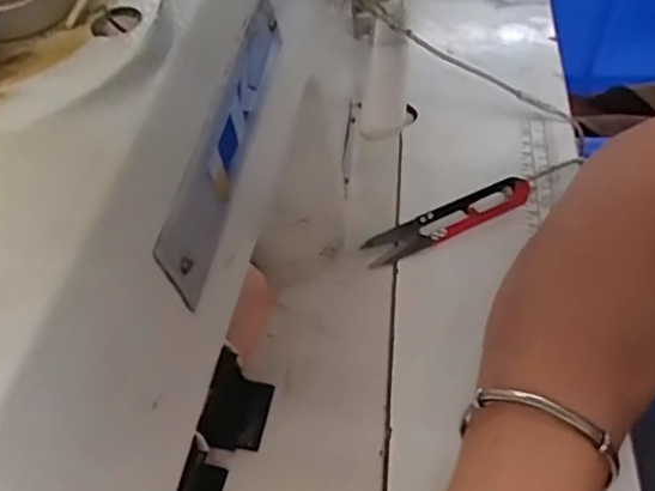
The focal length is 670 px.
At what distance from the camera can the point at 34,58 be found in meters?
0.146

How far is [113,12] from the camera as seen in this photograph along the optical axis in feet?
0.512

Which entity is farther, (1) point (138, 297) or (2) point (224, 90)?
(2) point (224, 90)

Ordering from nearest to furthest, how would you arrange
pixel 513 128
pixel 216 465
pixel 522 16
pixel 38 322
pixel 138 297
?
pixel 38 322
pixel 138 297
pixel 216 465
pixel 513 128
pixel 522 16

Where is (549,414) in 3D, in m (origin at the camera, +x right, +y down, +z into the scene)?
(0.086, 0.066, 0.260)

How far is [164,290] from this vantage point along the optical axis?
148mm

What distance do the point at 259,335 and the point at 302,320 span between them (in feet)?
0.082

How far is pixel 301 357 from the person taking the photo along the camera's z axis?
351mm

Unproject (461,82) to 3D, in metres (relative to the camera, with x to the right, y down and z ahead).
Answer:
(0.088, -0.107, 0.436)

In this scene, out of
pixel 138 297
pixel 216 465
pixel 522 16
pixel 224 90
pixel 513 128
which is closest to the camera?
pixel 138 297

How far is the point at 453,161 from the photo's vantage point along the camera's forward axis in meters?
0.437

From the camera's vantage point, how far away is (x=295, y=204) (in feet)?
1.143

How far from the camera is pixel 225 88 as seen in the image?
180 mm

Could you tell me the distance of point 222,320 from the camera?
17.5 centimetres

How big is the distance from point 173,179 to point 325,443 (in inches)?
8.14

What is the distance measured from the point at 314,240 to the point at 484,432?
0.148 meters

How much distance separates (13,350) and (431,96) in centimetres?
40.6

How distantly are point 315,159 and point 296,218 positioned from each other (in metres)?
0.034

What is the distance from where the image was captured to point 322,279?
0.374m

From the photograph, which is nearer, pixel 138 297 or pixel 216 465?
pixel 138 297

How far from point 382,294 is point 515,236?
86 millimetres

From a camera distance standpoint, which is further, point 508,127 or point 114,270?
point 508,127

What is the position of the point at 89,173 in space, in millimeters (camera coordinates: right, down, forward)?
(-47, -14, 131)
